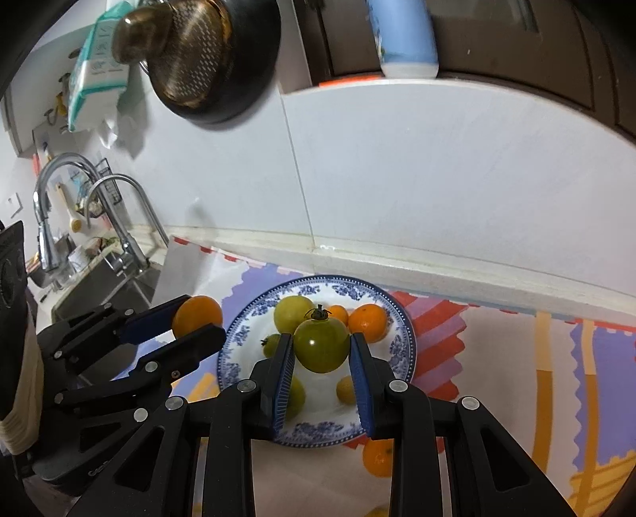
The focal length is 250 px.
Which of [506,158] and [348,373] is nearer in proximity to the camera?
[506,158]

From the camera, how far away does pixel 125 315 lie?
0.120 m

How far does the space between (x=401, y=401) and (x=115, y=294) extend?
700 millimetres

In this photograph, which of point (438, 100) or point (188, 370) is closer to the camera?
point (188, 370)

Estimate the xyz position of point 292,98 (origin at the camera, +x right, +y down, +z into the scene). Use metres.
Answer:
(-0.031, -0.183, 0.207)

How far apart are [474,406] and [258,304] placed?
287 mm

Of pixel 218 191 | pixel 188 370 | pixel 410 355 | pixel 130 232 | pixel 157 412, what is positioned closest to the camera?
pixel 157 412

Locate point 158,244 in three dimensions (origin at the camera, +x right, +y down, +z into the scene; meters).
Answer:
(-0.445, -0.078, 0.557)

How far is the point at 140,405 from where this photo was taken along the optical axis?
0.070 metres

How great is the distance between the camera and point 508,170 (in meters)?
0.161

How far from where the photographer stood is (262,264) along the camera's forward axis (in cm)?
38.3

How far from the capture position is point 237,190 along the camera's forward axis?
0.330m

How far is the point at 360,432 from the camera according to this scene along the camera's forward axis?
17.3cm

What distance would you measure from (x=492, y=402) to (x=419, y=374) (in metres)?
0.086

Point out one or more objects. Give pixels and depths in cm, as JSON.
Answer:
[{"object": "plate", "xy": [402, 350], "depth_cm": 22.9}, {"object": "orange", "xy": [369, 322], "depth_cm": 23.9}, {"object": "tap", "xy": [119, 223], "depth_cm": 43.6}, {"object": "yellow-green fruit", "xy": [293, 313], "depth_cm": 25.1}, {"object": "green tomato", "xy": [322, 345], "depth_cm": 10.7}]

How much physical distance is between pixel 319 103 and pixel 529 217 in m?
0.240

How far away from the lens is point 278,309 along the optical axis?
0.261 m

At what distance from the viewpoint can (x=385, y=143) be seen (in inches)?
8.09
